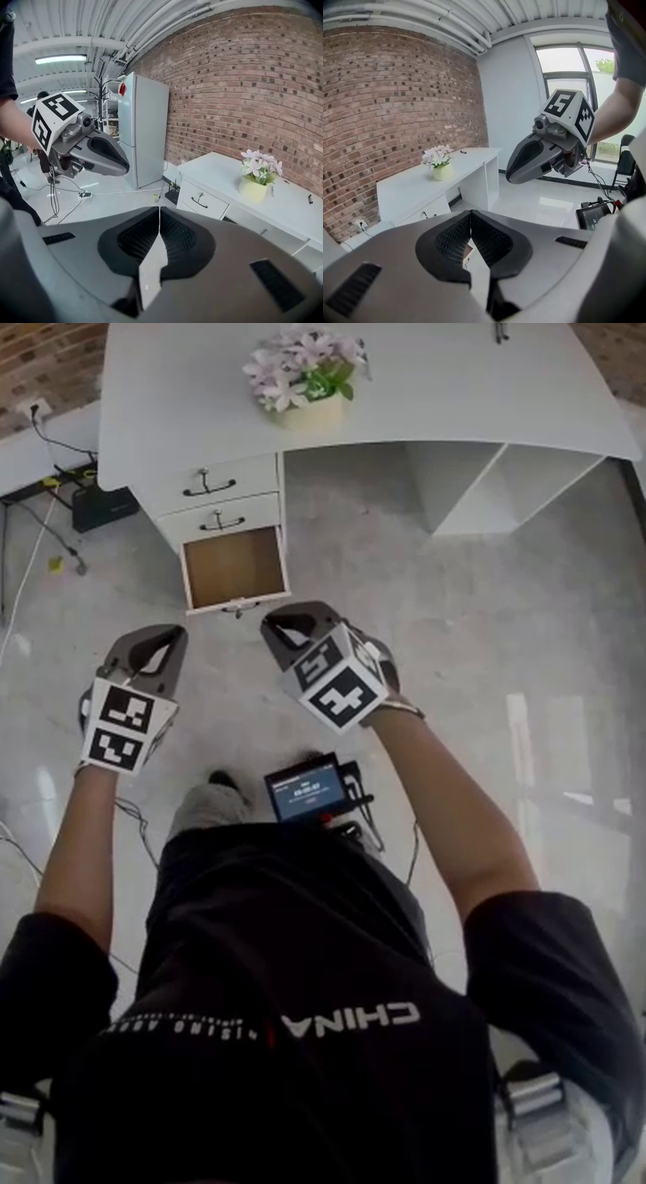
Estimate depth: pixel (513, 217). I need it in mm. 1066 mm
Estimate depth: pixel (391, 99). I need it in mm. 560 mm
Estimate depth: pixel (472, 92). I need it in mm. 1504 mm
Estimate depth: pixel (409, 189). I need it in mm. 453 mm
